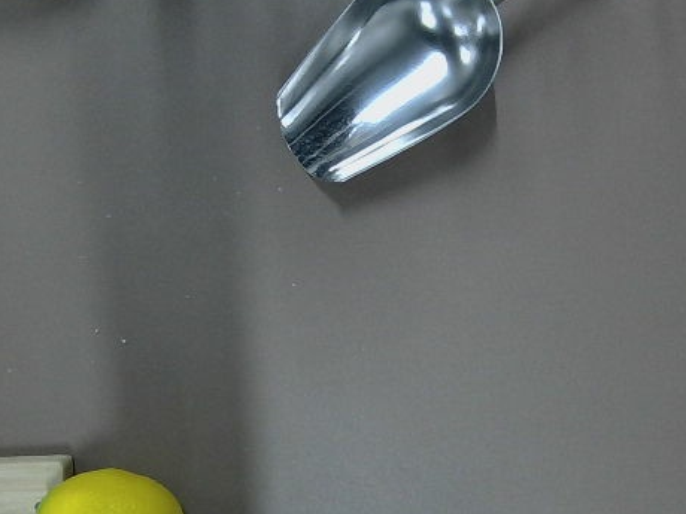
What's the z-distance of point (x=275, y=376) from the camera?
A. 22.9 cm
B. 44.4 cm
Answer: B
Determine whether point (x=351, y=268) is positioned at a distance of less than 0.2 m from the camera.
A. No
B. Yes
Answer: A
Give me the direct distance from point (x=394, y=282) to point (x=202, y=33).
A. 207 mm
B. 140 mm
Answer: A
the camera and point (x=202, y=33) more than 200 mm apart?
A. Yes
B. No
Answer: A
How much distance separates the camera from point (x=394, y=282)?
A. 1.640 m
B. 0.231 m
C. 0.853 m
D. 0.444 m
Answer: D
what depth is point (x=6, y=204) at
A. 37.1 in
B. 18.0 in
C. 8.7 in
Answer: B
